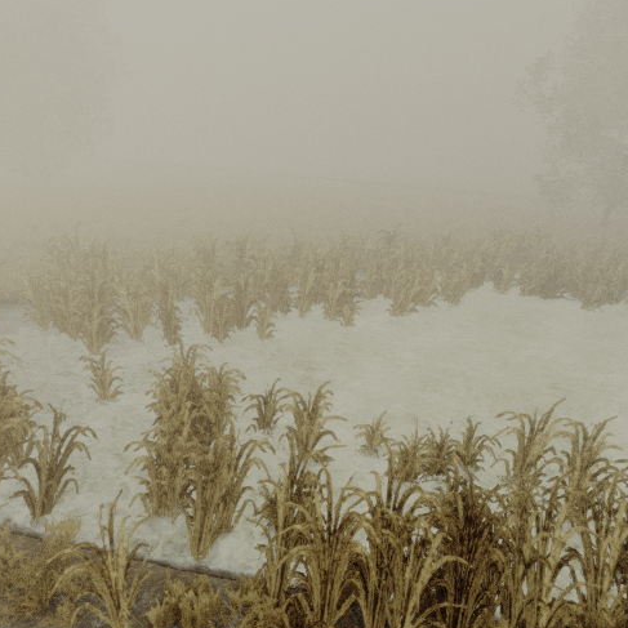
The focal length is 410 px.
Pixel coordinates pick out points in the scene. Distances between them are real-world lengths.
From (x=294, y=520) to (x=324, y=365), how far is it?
20.6 feet

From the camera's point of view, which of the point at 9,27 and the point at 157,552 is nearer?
the point at 157,552

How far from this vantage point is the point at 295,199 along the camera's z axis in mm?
32172

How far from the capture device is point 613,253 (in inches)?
674

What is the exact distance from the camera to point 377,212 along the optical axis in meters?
29.2

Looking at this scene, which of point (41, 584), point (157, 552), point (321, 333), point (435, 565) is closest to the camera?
point (435, 565)

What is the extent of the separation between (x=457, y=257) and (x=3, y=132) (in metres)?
30.7

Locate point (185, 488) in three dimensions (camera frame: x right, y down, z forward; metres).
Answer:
(-1.82, 2.48, 5.77)

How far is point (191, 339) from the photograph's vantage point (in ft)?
35.9

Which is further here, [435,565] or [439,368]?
[439,368]

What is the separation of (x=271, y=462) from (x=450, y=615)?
4.06 metres

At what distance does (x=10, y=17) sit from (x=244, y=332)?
103ft

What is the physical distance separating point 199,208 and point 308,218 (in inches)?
272

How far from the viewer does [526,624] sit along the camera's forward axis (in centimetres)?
424

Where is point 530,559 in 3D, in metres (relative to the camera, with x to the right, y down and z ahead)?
(2.36, 2.67, 4.35)

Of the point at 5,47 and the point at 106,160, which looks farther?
the point at 106,160

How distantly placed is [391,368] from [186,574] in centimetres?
724

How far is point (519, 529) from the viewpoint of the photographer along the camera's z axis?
4510 millimetres

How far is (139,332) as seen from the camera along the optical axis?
10.2m

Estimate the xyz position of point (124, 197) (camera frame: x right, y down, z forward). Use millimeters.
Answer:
(-12487, -7599, 27784)

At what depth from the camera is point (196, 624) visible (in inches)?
157

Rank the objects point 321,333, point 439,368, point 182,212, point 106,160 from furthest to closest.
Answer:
point 106,160 → point 182,212 → point 321,333 → point 439,368
